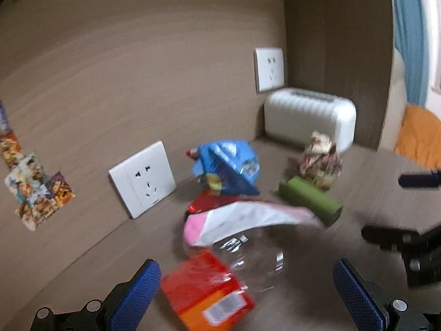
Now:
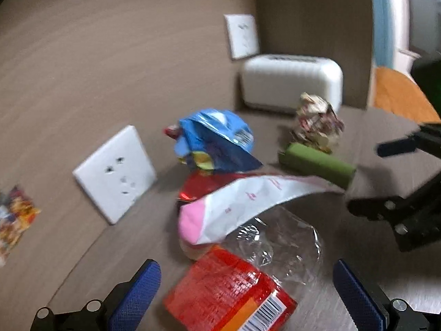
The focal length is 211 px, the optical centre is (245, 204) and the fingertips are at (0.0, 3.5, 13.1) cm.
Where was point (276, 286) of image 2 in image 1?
[243, 288]
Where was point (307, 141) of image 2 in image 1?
[306, 177]
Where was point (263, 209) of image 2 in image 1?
[246, 228]
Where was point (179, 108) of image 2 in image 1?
[204, 131]
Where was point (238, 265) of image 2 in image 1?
[218, 267]
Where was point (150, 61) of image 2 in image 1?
[183, 89]
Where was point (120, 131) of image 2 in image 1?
[151, 145]
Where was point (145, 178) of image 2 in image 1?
[166, 186]
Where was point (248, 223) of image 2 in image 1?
[232, 237]
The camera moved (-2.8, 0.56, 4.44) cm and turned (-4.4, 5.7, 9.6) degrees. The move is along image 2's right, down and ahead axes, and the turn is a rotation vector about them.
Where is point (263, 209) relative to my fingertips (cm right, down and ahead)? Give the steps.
In image 1: (246, 228)
Lens distortion: small
With the camera's turn undone = (246, 228) rotated by (4.4, -5.7, -9.6) degrees = (228, 213)
Parallax in x = 228 - 263 = -35 px
Pixels from centre = 228 - 245 = -17 px
Depth = (focal length * move right - pixels from centre * move ahead) / parallax = (211 * (-2.8) - (-17) * 4.44) / (-35) = (-590.8 - (-75.48)) / (-35) = -515.32 / (-35) = 14.7 cm
Right of the camera = (x - centre x) * depth / focal length = (263 - 245) * 14.7 / 211 = 1.3 cm
Down from the camera = (y - centre y) * depth / focal length = (209 - 204) * 14.7 / 211 = 0.3 cm
Offset = (right, down, depth) - fingertips = (1.3, 0.3, 14.7) - (0.0, 3.5, 13.1) = (1.3, -3.2, 1.6) cm
Between the fingers? no
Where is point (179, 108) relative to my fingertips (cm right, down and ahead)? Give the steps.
In image 1: (204, 131)
Lens distortion: too large to triangulate
Depth by eye ≈ 25.7 cm
Right of the camera ≈ -8.9 cm
Down from the camera ≈ -13.1 cm
Offset = (right, down, depth) - fingertips = (-8.9, -13.1, 25.7) - (0.0, 3.5, 13.1) = (-8.9, -16.6, 12.6) cm
Between the fingers? no
